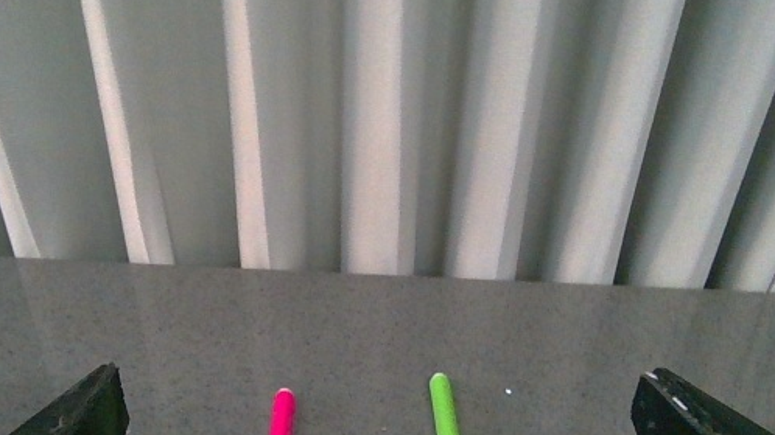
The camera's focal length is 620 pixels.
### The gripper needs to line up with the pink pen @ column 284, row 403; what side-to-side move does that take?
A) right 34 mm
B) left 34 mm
B

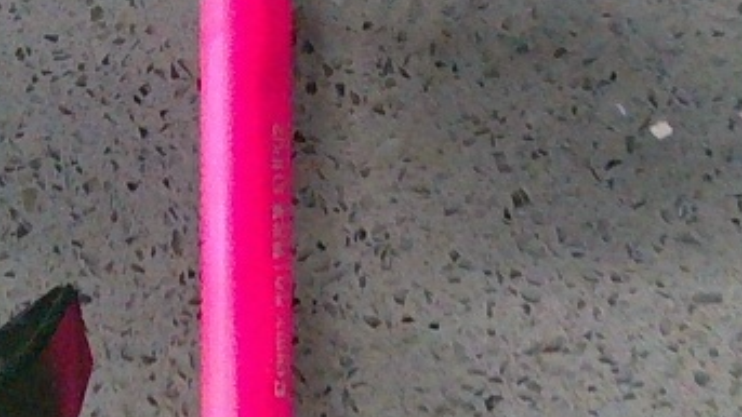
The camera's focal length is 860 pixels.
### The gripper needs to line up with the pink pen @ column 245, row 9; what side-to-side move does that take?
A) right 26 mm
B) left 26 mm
B

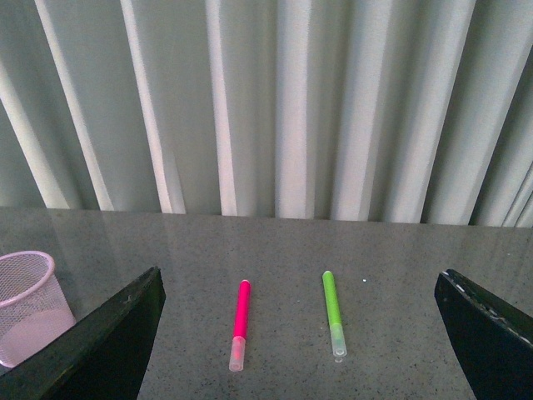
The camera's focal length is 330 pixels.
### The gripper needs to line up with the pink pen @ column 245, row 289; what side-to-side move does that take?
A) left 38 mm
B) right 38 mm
A

